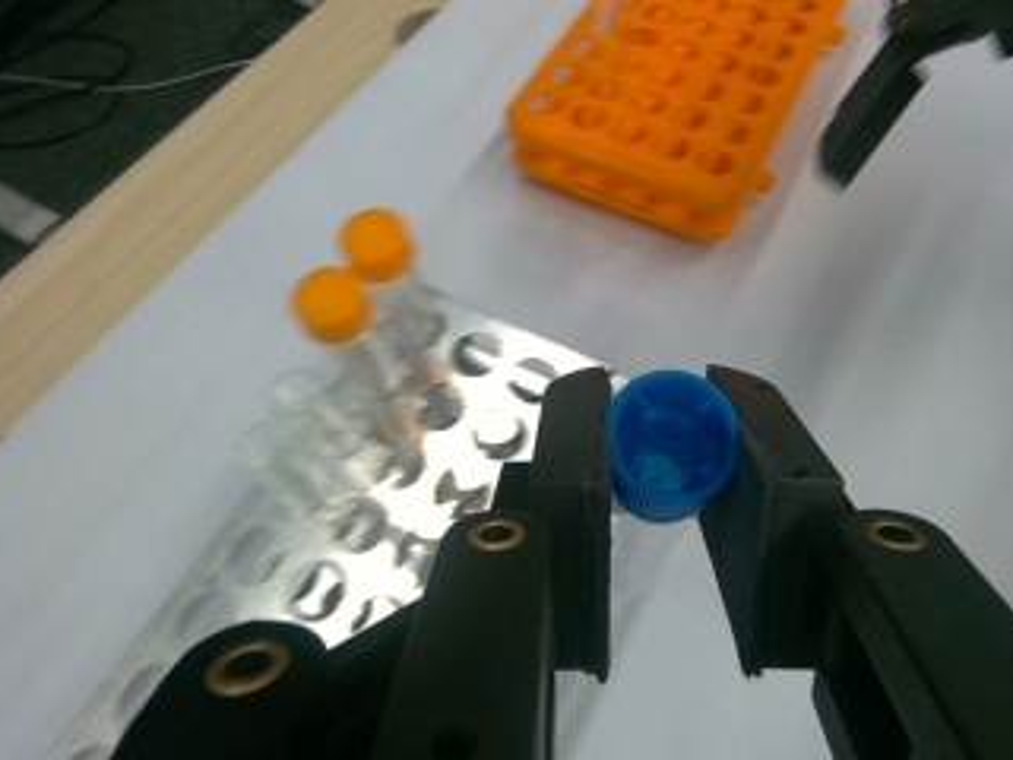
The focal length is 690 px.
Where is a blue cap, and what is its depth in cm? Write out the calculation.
Location: (672, 444)
Edge pixels: (674, 372), (674, 520)
Apparent size = 520 - 372 = 148 px
True size ~ 1.9 cm
Depth = focal length * true size / apparent size = 690 * 1.9 / 148 = 8.9 cm
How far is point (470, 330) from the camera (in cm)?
25.1
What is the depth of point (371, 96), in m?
0.41
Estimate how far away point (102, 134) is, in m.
1.31
